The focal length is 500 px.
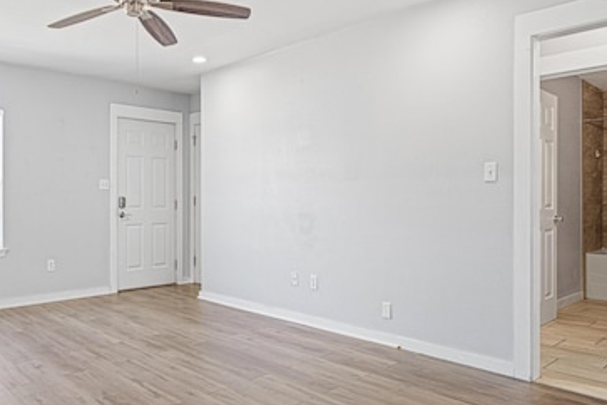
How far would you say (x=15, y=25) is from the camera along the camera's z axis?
3.76 metres

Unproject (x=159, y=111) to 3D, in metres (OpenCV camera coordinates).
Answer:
(-1.89, -1.19, 6.31)

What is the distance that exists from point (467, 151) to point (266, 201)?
204cm

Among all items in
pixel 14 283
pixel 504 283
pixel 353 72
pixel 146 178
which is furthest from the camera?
pixel 146 178

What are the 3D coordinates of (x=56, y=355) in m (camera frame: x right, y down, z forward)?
(-1.82, 1.12, 3.50)

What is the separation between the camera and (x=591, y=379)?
347cm

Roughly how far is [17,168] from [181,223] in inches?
88.2

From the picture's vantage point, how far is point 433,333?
3788mm

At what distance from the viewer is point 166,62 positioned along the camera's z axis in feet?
16.6

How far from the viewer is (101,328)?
4.26m

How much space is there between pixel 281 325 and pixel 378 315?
0.95 meters

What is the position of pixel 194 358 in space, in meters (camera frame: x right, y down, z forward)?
(-0.79, 1.12, 3.56)

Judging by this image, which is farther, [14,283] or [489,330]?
[14,283]

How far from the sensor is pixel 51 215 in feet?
17.3

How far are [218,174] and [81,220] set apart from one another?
169cm

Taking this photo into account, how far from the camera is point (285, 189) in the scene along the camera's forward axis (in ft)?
15.7

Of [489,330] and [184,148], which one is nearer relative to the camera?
[489,330]

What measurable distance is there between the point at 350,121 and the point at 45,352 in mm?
2998

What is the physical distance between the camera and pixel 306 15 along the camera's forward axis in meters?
3.89

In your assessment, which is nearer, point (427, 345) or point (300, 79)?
point (427, 345)

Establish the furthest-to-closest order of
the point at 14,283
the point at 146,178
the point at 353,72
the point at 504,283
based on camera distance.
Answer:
the point at 146,178 → the point at 14,283 → the point at 353,72 → the point at 504,283

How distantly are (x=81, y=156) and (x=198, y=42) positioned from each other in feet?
7.00

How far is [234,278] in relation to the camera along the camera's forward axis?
532 cm
